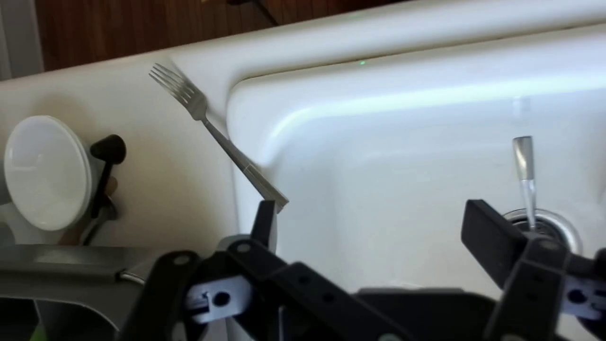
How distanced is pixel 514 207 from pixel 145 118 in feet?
1.315

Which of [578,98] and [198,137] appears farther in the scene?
[198,137]

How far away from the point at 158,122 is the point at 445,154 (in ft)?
1.031

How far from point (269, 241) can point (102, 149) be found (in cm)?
35.6

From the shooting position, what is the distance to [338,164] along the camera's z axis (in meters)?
0.385

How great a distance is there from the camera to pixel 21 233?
489mm

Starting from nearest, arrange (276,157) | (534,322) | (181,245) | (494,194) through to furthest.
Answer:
(534,322) < (494,194) < (276,157) < (181,245)

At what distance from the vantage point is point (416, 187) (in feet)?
1.138

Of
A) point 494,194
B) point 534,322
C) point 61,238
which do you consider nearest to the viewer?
point 534,322

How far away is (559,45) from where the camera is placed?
0.874 ft

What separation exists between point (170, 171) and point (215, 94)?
10.7 cm

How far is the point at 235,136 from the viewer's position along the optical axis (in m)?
0.353

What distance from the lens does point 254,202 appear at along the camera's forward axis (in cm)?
35.7

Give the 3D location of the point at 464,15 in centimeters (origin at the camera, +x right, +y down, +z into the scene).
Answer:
(13.3, -13.1, 29.1)

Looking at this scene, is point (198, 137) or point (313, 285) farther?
point (198, 137)

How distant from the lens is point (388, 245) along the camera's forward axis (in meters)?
0.363

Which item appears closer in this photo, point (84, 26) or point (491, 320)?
point (491, 320)

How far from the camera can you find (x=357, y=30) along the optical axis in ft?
1.050

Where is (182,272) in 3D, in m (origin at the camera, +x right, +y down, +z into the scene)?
(-0.036, 0.029, 0.102)

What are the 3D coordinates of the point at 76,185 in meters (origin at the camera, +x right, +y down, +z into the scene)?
(-0.267, 0.015, 0.406)

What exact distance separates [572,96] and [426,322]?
11.32 inches

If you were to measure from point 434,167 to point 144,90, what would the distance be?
33.2 cm

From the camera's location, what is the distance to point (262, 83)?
341 millimetres
